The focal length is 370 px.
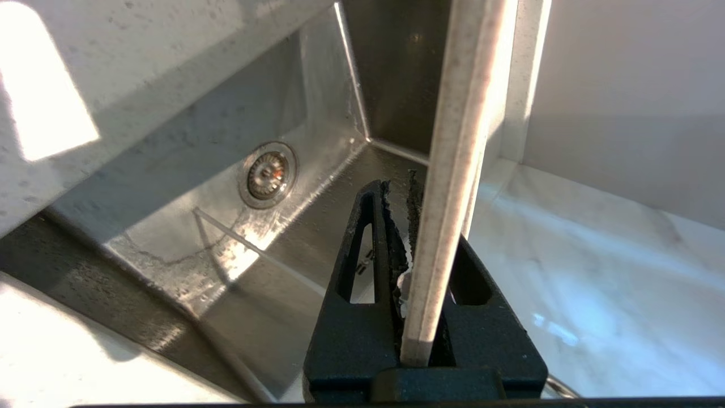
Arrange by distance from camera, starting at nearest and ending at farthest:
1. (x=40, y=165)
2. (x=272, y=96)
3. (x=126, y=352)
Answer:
(x=40, y=165) < (x=126, y=352) < (x=272, y=96)

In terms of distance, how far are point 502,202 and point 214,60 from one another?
648 millimetres

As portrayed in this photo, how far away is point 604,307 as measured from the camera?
1.915 feet

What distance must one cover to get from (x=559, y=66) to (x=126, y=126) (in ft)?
2.184

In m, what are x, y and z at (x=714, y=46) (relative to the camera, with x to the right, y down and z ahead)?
(0.476, -0.213, 0.484)

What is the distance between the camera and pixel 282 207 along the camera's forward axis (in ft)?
2.136

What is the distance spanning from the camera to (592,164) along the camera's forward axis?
2.300ft

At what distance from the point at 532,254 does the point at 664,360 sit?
0.235 metres

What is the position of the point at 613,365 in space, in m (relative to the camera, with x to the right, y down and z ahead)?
(0.373, 0.238, 0.531)

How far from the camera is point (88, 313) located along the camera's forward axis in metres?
0.248

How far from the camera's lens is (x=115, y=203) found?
42.7 centimetres

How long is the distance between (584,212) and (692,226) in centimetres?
17.4

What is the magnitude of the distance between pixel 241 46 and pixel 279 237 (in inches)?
17.83

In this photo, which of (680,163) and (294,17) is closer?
(294,17)

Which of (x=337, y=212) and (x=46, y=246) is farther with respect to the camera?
(x=337, y=212)

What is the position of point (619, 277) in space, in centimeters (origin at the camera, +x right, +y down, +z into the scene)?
(43.8, 12.5, 60.9)

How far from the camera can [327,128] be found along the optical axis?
661 mm

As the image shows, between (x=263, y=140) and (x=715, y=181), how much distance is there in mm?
730

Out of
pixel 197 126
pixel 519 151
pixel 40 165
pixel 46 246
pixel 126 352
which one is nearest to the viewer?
pixel 40 165

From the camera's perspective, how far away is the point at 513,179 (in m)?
0.782

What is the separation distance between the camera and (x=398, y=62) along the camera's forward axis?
1.935ft

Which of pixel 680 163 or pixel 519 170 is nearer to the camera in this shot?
pixel 680 163

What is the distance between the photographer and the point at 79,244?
399 mm
